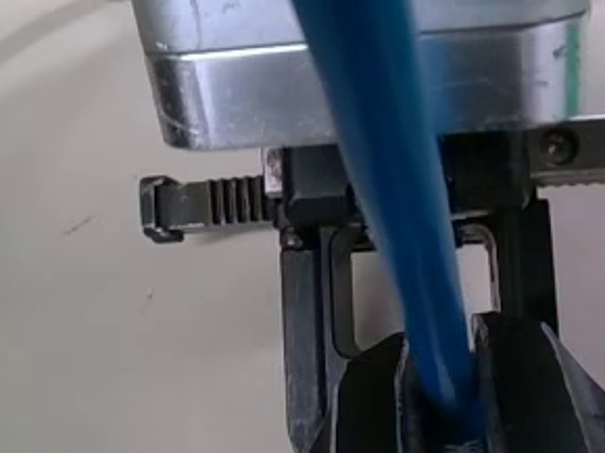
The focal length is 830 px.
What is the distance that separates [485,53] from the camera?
0.081 metres

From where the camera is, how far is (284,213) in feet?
0.442

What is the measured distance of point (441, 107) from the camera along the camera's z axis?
0.084 m

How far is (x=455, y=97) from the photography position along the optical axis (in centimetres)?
8.3

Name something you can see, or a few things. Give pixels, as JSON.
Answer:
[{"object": "blue cable", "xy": [349, 44]}]

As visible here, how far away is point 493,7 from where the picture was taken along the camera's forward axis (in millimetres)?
80

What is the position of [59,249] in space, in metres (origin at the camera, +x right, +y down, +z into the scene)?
(-0.058, 0.006, 0.205)

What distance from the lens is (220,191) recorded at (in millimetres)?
152

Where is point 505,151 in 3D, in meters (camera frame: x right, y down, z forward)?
(0.032, -0.012, 0.129)

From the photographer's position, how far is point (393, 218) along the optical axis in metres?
0.066

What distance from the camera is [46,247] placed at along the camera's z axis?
206 millimetres

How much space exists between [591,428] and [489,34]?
39mm
